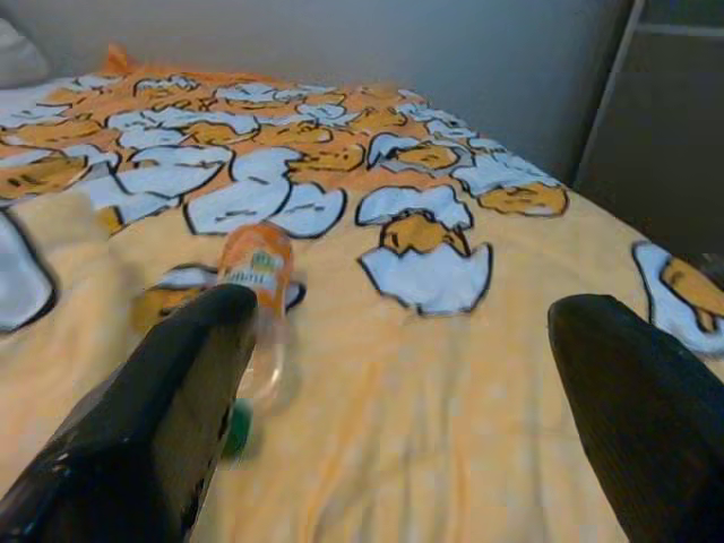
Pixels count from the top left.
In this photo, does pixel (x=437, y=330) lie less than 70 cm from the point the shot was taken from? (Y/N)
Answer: Y
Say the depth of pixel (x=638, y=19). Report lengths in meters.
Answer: About 1.216 m
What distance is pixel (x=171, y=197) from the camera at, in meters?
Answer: About 0.508 m
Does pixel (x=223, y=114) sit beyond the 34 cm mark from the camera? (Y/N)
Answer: Y
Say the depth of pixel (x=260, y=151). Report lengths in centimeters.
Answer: About 67.0 cm
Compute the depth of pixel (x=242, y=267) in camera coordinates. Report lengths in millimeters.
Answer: About 324 mm
